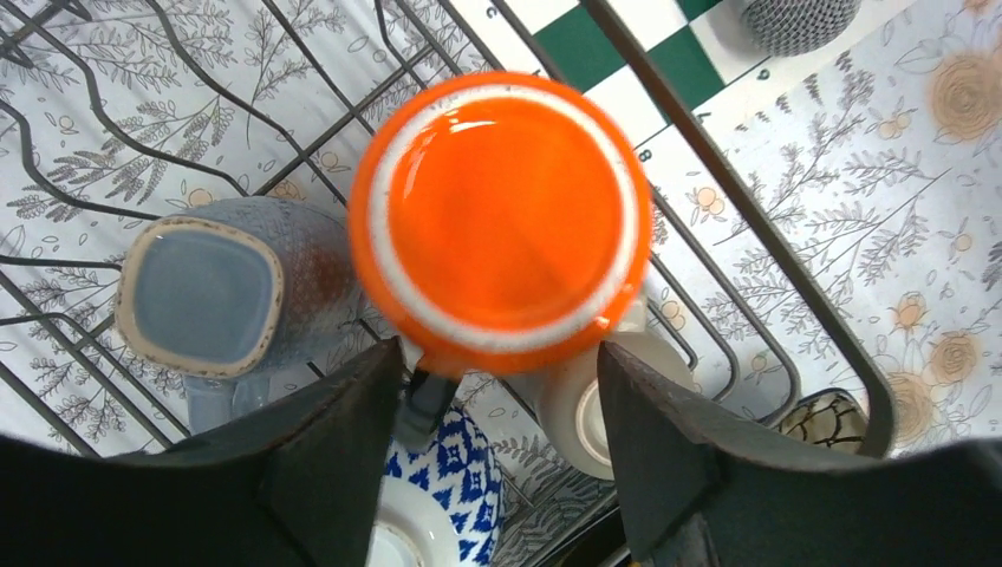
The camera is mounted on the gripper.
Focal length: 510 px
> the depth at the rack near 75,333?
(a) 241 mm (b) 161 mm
a
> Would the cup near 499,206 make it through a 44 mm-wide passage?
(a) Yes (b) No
b
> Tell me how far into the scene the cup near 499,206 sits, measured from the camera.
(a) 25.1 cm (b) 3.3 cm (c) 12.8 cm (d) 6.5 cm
c
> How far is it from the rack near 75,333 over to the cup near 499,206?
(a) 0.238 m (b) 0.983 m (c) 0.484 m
a
